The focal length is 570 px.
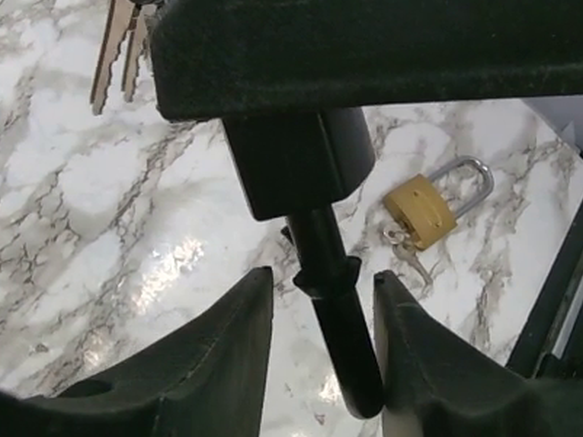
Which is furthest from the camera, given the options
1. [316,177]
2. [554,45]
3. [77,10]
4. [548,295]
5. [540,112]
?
[540,112]

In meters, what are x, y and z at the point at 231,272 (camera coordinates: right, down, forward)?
(-0.042, 0.038, 0.414)

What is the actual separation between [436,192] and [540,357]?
0.566 feet

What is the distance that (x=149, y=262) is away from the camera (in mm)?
396

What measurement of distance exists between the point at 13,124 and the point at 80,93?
0.051m

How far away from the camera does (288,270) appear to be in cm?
42.9

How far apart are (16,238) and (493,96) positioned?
363mm

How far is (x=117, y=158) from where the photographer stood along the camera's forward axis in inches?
16.42

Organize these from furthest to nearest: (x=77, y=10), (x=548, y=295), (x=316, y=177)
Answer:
(x=548, y=295) → (x=77, y=10) → (x=316, y=177)

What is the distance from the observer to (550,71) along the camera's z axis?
2.59 inches

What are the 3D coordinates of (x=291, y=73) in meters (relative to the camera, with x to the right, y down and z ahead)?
(0.000, -0.019, 0.076)

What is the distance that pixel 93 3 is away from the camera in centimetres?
46.1

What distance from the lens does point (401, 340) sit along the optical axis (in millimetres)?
95

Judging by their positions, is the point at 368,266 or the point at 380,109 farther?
the point at 380,109

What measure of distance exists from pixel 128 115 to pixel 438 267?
27.6 centimetres

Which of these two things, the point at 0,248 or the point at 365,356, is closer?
the point at 365,356

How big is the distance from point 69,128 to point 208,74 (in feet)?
1.205

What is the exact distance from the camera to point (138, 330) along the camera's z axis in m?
0.377

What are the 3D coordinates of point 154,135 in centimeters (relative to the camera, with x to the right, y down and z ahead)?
(-10.1, -6.2, 43.4)

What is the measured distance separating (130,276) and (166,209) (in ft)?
0.181

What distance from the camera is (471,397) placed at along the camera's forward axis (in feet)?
0.226

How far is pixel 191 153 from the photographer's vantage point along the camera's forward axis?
17.29 inches
